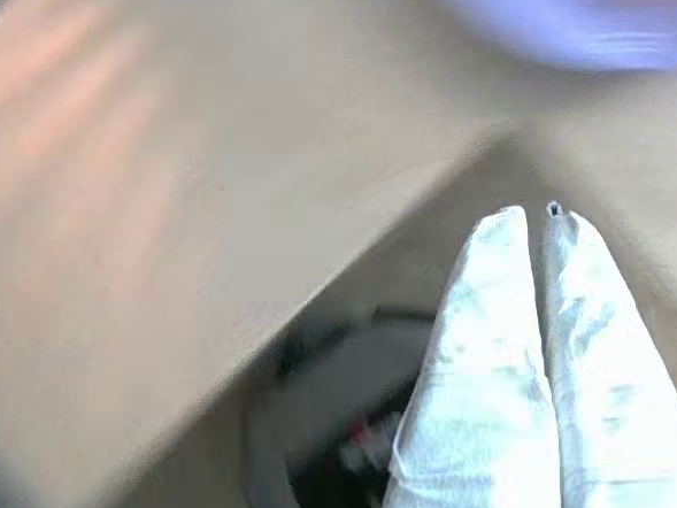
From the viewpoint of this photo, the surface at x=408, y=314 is 41.0 cm away.
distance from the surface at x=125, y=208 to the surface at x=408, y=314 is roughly 17.0 cm
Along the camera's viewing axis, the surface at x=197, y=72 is 42.3 cm out.
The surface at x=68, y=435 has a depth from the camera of 46.6 cm.
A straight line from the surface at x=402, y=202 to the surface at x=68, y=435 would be 24.4 cm long.
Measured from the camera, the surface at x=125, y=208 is 44.1 cm away.
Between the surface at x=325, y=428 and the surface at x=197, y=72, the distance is 21.0 cm.
